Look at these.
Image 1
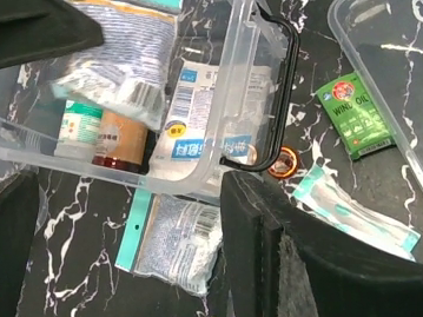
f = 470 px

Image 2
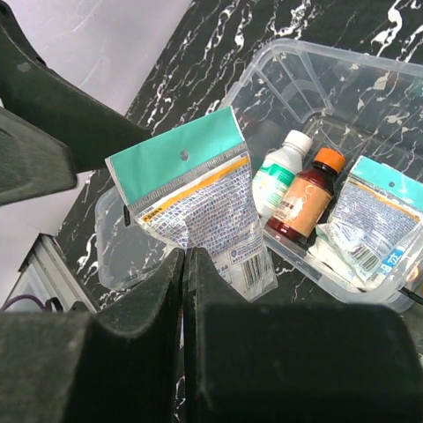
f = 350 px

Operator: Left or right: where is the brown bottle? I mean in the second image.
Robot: right
